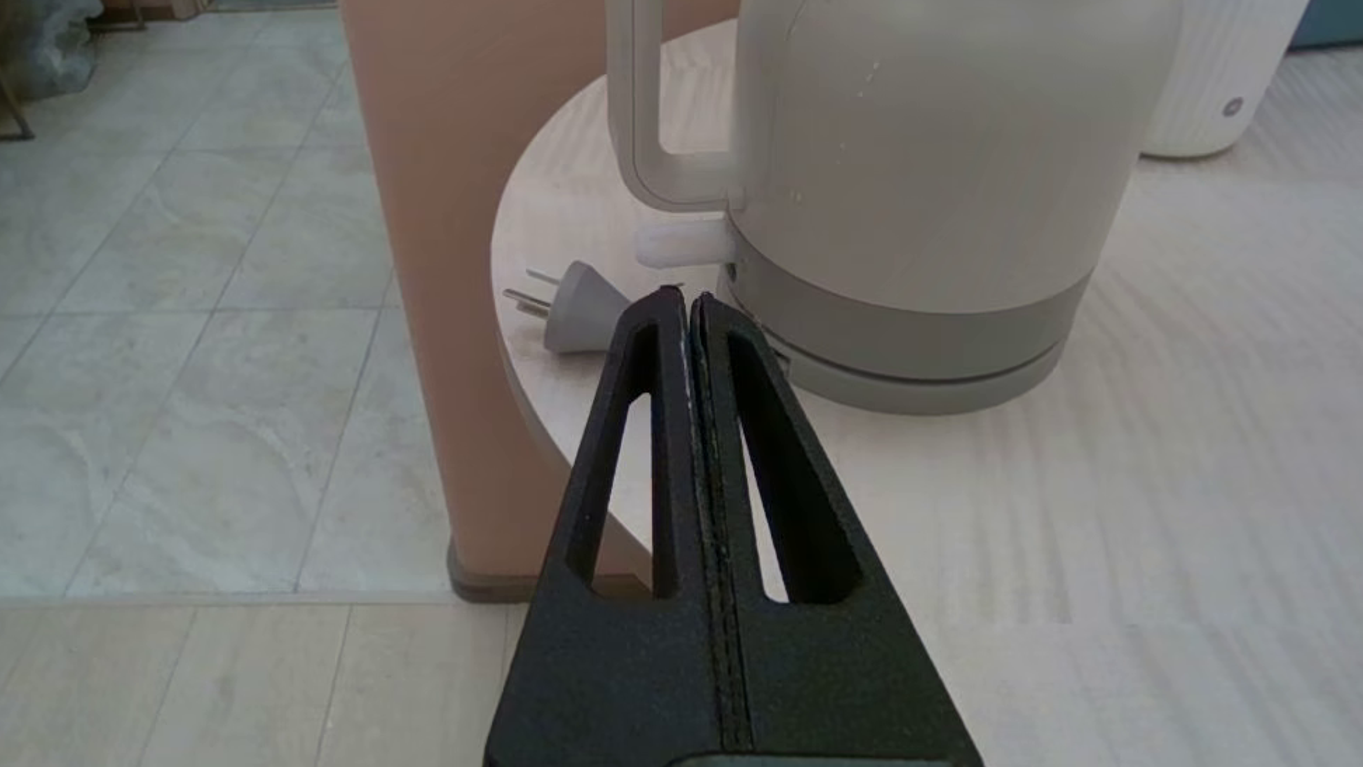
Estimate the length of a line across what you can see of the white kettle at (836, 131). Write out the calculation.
True size ≈ 17.2 cm
Edge pixels: (610, 131), (1146, 131)
Apparent size = 1146 - 610 = 536 px
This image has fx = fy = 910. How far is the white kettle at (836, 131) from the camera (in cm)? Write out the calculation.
Depth = focal length · true size / apparent size = 910 · 17.2 / 536 = 29.2 cm
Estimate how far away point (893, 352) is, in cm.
32.7
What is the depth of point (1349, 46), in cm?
58.0
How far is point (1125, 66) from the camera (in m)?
0.26
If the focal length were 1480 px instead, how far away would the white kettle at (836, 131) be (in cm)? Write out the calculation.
Depth = focal length · true size / apparent size = 1480 · 17.2 / 536 = 47.5 cm
